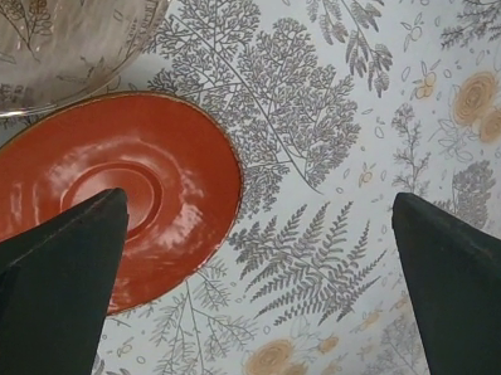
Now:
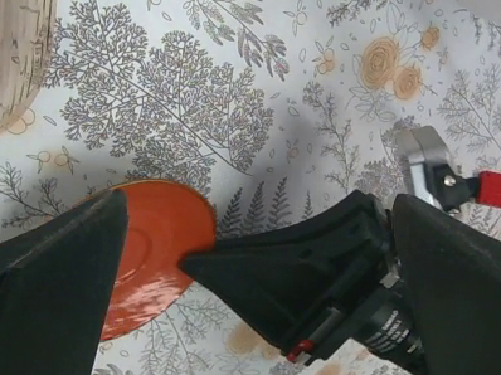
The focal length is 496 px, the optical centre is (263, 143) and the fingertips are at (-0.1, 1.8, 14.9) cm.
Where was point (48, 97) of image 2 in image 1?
[139, 63]
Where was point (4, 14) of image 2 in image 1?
out of view
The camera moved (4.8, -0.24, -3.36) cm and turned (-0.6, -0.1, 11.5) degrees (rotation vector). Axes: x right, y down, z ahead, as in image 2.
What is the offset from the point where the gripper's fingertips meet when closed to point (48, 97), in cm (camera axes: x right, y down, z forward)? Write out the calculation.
Match in image 1: (139, 63)
Lens distortion: small
Corrected for the turn = (139, 63) rotated by (0.6, 0.1, -11.5) degrees = (126, 84)
Disparity in x = 126 - 48 = 78 px
Pixels from centre = 126 - 263 = -137 px
Depth = (focal length * move right - pixels from centre * move ahead) / disparity = (496 * 4.8 - (-137) * (-3.36)) / 78 = (2380.8 - 460.32) / 78 = 1920.48 / 78 = 24.6 cm
Right of the camera = (x - centre x) * depth / focal length = (48 - 263) * 24.6 / 496 = -10.7 cm
Down from the camera = (y - centre y) * depth / focal length = (97 - 143) * 24.6 / 496 = -2.3 cm
Offset = (right, down, depth) - fingertips = (-10.7, -2.3, 24.6) - (-0.1, 1.8, 14.9) = (-10.6, -4.1, 9.7) cm
Between the fingers? no
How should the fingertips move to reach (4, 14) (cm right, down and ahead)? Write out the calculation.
Match in image 1: out of view, so can't triangulate
Estimated depth ~ 21.8 cm
Right of the camera = (x - centre x) * depth / focal length = (4 - 263) * 21.8 / 496 = -11.4 cm
Down from the camera = (y - centre y) * depth / focal length = (14 - 143) * 21.8 / 496 = -5.7 cm
Offset = (right, down, depth) - fingertips = (-11.4, -5.7, 21.8) - (-0.1, 1.8, 14.9) = (-11.3, -7.5, 6.9) cm
Between the fingers? no
